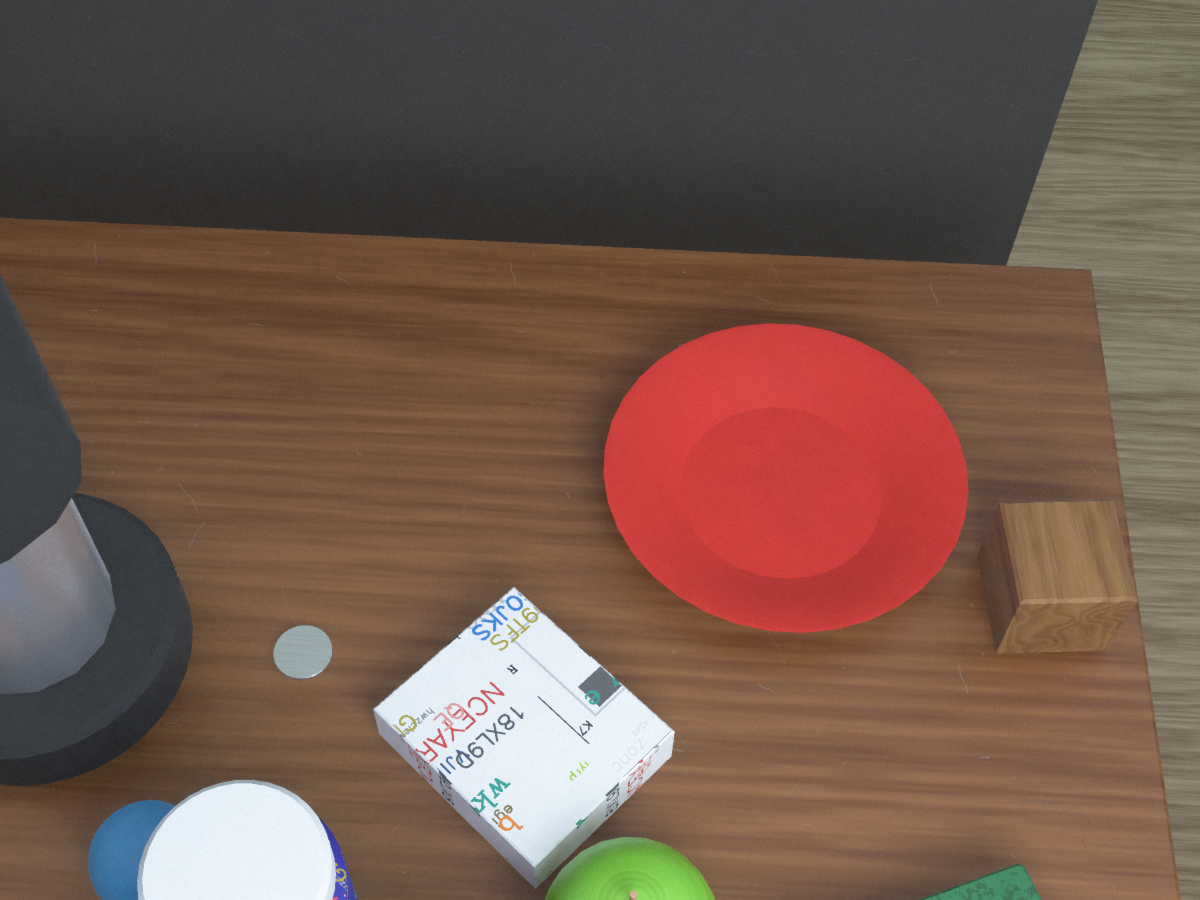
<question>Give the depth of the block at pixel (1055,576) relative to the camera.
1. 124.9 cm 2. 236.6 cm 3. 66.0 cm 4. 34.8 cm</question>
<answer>3</answer>
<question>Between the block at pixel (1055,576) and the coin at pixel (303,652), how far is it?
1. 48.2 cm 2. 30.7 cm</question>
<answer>2</answer>
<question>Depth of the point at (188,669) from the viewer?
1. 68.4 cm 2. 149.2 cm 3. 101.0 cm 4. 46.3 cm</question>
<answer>1</answer>
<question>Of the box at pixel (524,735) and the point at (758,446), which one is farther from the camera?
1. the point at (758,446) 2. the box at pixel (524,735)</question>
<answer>1</answer>
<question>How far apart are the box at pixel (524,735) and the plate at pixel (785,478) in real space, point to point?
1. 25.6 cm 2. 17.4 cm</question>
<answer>2</answer>
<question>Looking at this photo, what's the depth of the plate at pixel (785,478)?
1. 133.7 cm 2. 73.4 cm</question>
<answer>2</answer>
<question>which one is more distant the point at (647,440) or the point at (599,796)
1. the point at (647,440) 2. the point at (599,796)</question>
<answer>1</answer>
